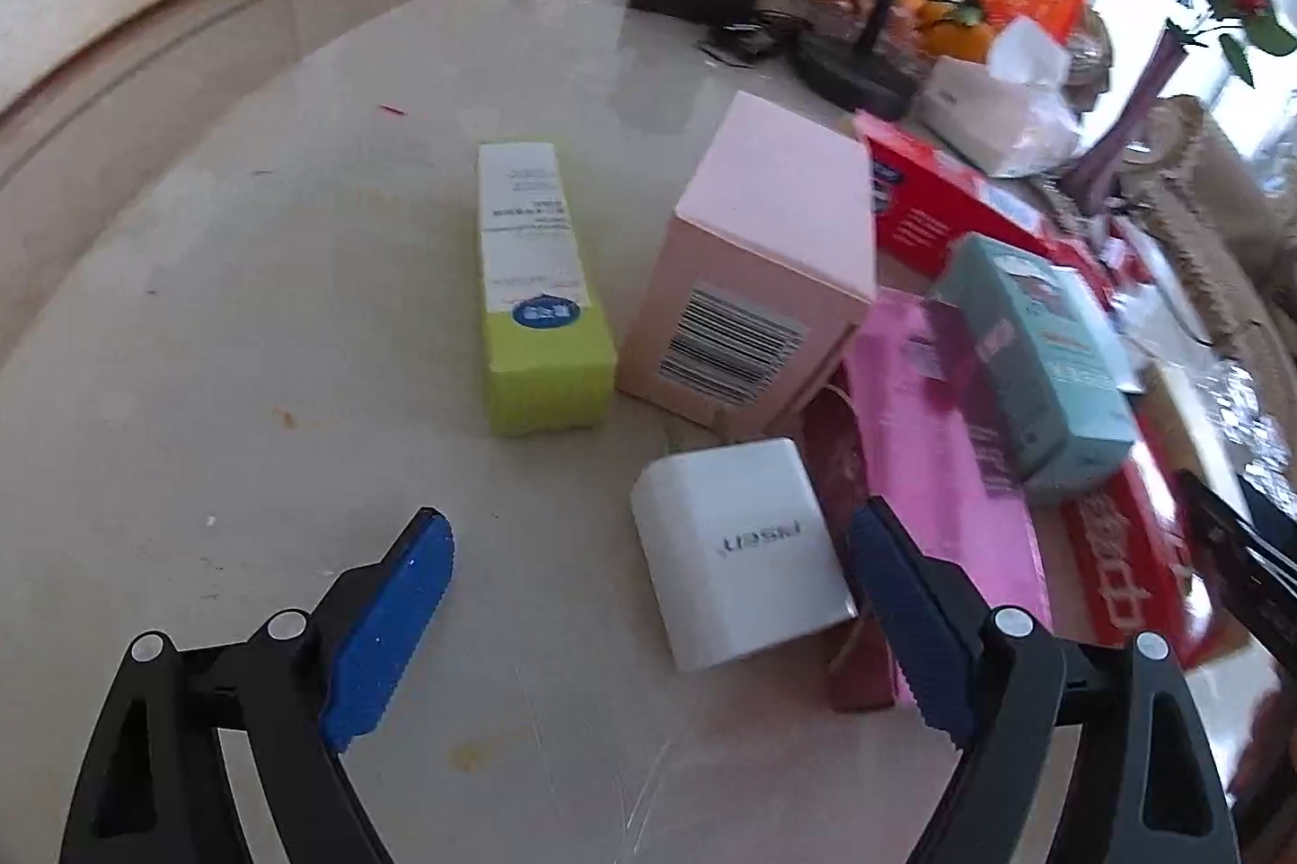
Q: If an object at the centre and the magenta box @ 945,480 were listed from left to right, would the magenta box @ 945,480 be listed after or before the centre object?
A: After.
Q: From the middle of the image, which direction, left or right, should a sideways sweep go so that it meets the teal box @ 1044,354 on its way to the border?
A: Right.
